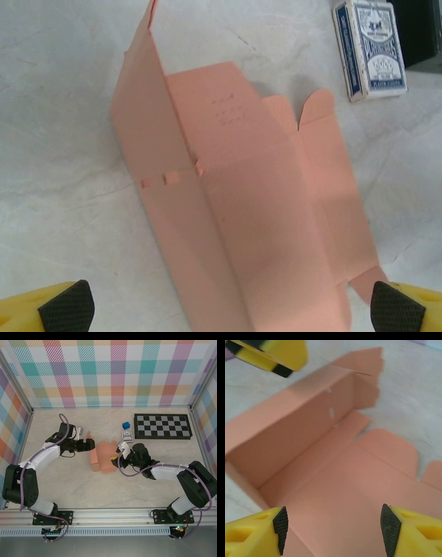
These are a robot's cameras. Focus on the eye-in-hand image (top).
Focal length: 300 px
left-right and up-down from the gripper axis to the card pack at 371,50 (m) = right: 0.131 and up: 0.063
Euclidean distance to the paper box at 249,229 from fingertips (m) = 0.024
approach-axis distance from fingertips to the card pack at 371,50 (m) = 0.232
